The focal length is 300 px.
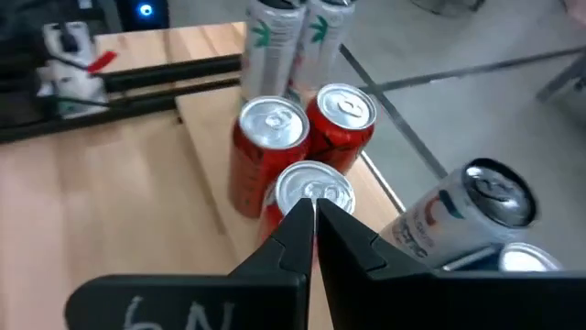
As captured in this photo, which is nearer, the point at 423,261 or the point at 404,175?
the point at 423,261

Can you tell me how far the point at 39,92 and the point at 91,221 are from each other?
159 mm

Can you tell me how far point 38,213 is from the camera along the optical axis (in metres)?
0.316

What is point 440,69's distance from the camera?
2.189 metres

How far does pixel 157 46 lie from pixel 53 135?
217mm

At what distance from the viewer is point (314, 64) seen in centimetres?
34.7

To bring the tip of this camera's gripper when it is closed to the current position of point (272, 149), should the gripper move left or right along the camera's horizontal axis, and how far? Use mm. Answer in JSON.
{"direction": "left", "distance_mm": 24}

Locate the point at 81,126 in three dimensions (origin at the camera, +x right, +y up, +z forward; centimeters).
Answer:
(-27.1, 4.5, 38.2)

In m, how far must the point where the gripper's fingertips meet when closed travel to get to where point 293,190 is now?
0.092

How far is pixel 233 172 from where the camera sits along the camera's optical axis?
27.2 cm

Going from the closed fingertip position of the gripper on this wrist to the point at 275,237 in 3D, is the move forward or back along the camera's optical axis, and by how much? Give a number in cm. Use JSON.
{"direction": "back", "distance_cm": 3.5}

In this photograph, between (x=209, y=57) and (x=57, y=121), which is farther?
(x=209, y=57)

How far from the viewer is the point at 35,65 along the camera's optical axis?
1.038 feet

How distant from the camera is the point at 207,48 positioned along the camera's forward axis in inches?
20.37

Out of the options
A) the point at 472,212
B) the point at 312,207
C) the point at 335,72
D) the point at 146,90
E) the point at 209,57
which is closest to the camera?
the point at 312,207

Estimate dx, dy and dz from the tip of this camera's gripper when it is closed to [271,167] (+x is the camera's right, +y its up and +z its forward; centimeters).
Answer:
(-2.5, 1.4, 12.0)

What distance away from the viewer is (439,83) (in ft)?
6.813

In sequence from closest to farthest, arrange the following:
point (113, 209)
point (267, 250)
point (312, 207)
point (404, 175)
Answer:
point (267, 250), point (312, 207), point (113, 209), point (404, 175)

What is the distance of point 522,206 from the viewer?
0.193 m

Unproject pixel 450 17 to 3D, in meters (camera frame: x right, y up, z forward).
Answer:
(1.453, 1.310, 2.695)

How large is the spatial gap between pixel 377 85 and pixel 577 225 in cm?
132.9

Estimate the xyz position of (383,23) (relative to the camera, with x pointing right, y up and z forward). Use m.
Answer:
(0.746, 1.117, 2.397)

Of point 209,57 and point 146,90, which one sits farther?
point 209,57

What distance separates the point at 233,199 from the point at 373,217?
0.534 feet

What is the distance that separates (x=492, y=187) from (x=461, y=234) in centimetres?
3.7

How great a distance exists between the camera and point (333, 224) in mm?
82

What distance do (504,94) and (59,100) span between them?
8.607 feet
